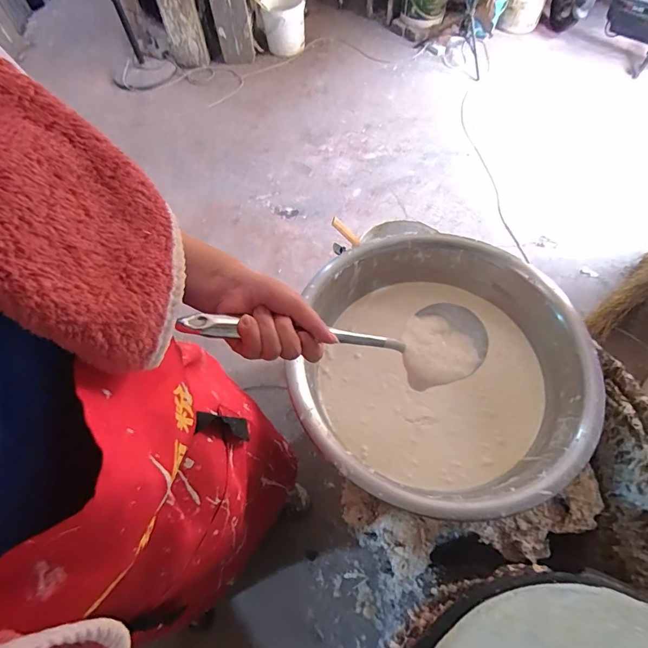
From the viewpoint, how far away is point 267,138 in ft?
7.36

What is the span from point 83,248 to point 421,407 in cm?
65.0

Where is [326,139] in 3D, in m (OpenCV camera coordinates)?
(0.013, -0.996, 2.213)

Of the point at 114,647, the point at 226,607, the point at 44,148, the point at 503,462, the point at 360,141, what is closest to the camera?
the point at 44,148

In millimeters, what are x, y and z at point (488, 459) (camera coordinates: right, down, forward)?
(282, 231, 701)

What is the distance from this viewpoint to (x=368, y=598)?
116.4 cm

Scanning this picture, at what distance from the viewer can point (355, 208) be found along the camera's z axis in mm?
1888

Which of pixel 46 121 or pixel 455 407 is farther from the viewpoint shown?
pixel 455 407

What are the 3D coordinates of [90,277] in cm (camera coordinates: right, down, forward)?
(-11.2, -2.3, 19.7)

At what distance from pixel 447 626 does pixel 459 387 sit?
40.6 centimetres

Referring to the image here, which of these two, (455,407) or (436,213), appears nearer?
(455,407)

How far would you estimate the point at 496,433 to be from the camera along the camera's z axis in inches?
28.50

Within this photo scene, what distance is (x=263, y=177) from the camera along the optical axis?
2.04 meters

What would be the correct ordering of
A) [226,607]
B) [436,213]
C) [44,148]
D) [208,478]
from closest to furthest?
1. [44,148]
2. [208,478]
3. [226,607]
4. [436,213]

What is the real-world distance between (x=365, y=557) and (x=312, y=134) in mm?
1999

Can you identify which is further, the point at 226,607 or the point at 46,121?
the point at 226,607

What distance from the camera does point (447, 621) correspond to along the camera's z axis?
435 millimetres

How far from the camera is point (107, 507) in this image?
0.686ft

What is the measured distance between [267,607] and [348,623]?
0.24m

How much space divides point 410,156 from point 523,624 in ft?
6.80

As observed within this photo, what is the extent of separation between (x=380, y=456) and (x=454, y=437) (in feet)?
0.44

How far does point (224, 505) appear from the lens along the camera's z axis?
48.2 centimetres

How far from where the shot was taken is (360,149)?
2.18 m
